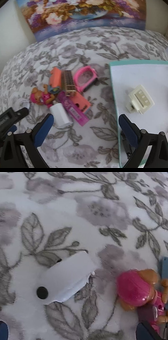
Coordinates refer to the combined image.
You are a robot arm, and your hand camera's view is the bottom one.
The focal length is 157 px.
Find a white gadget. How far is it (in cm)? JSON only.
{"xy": [65, 279], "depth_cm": 11.3}
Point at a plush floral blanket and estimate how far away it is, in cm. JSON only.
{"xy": [26, 210], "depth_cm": 16.9}
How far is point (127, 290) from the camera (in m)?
0.140
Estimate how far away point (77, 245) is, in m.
0.171
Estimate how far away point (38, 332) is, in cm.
14.3
